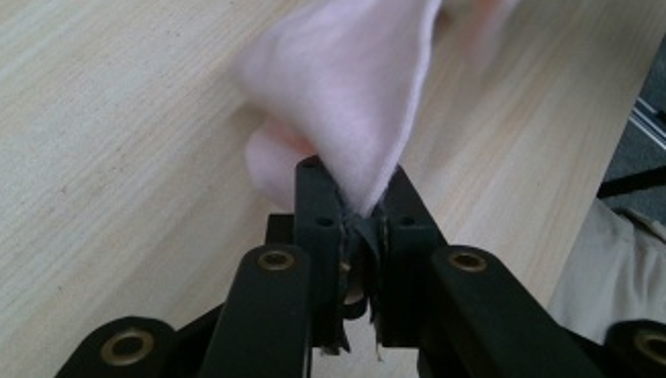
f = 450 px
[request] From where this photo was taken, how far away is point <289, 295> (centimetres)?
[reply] That's 6.4 centimetres.
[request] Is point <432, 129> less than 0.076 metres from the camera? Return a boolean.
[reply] false
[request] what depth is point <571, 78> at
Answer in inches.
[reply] Maybe 8.3 inches.
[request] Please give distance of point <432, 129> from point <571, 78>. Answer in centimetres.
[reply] I'd say 8.4 centimetres.
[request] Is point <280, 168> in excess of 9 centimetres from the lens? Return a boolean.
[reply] true
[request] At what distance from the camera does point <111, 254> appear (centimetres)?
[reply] Point <111, 254> sits about 12.9 centimetres away.
